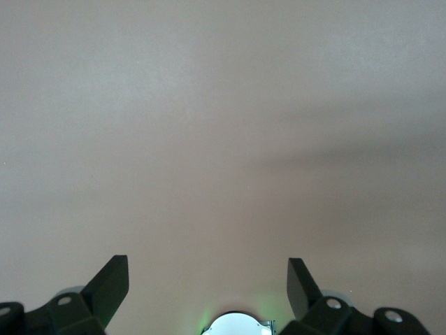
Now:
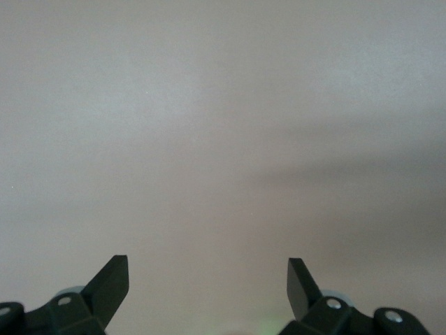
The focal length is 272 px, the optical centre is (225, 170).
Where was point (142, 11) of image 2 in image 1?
out of view
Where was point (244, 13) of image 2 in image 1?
out of view
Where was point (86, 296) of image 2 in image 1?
on the gripper
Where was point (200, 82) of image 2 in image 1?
[193, 50]
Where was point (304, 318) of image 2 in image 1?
on the gripper
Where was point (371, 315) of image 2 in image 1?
on the gripper
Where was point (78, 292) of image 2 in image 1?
on the gripper
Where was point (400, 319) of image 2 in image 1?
on the gripper
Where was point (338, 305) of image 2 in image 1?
on the gripper
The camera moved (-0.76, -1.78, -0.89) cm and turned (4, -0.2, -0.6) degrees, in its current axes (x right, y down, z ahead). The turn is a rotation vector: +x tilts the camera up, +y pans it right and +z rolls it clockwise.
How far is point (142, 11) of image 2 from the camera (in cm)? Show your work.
Same point in image 1: out of view, so can't triangulate
Depth by eye ≈ 53.0 cm
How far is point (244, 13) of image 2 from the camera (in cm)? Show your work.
Same point in image 1: out of view, so can't triangulate
Depth by eye ≈ 52.7 cm
